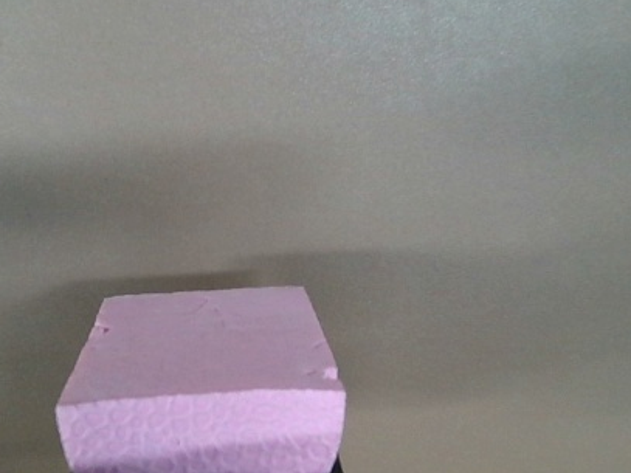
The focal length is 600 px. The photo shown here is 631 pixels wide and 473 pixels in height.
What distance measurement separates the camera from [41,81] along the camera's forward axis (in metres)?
0.21

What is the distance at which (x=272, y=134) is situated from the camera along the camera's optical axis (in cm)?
22.2

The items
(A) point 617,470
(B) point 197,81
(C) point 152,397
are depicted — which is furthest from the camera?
(A) point 617,470

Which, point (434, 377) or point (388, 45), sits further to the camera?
point (434, 377)

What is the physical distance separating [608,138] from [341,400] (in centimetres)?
16.6

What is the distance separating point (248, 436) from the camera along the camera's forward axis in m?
0.12

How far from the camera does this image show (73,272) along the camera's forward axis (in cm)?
22.6

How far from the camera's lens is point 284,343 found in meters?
0.15

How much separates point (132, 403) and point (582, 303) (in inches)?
7.70

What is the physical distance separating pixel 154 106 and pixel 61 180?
0.04 meters

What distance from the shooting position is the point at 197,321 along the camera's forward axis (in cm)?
15.8

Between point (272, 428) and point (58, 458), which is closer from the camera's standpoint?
point (272, 428)

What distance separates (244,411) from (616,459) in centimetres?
21.7

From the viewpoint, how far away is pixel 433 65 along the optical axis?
0.22 metres

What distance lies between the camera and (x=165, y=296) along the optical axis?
0.18 metres

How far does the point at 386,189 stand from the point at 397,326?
2.20 inches

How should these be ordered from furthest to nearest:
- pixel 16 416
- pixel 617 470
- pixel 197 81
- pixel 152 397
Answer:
pixel 617 470
pixel 16 416
pixel 197 81
pixel 152 397

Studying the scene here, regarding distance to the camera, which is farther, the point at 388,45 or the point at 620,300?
the point at 620,300

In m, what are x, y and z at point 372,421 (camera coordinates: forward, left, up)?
(0.255, -0.024, -0.078)

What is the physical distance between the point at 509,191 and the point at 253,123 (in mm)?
100

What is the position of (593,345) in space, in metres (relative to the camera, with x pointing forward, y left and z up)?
(0.256, -0.112, -0.044)

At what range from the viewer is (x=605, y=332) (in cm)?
25.5

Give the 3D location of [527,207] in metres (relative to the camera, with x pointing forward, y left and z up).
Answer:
(0.239, -0.080, 0.011)
